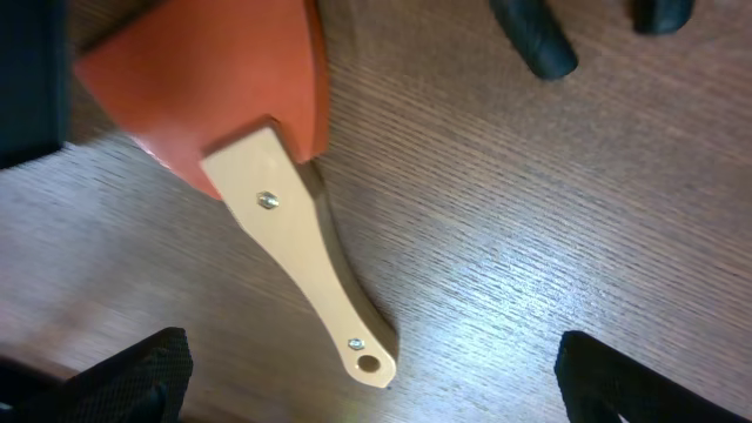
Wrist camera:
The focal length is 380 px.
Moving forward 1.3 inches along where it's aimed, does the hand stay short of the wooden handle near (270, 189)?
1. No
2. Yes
2
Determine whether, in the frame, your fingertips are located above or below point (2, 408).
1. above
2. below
1
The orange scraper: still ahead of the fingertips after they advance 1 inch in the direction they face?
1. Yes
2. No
1
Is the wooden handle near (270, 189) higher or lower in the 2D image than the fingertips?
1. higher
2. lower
1
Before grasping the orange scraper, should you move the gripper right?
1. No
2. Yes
1
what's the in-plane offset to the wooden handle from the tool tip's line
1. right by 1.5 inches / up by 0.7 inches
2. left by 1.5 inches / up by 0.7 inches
2
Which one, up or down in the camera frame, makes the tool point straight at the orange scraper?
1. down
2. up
2
